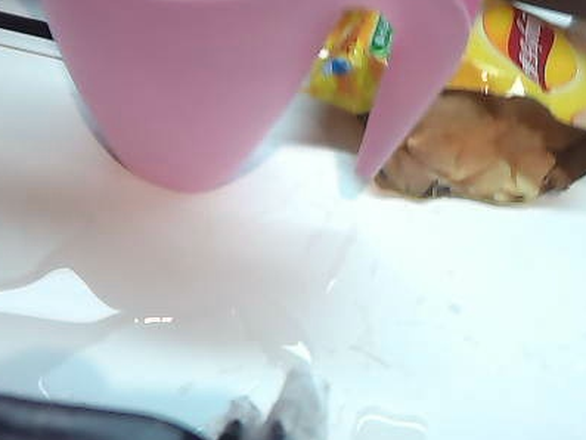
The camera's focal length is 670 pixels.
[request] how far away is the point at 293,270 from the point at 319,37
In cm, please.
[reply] The distance from the point at 319,37 to the point at 293,270 is 16.5 cm.
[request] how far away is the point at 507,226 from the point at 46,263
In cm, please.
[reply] The distance from the point at 46,263 to the point at 507,226 is 28.7 cm.
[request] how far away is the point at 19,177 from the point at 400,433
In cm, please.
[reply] The distance from the point at 400,433 to the point at 19,177 is 26.2 cm.
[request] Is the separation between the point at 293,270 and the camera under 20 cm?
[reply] No
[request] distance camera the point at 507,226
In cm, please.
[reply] The z-distance from the camera to the point at 507,226 is 44.4 cm.
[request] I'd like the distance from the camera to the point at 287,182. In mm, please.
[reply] The point at 287,182 sits 433 mm from the camera.
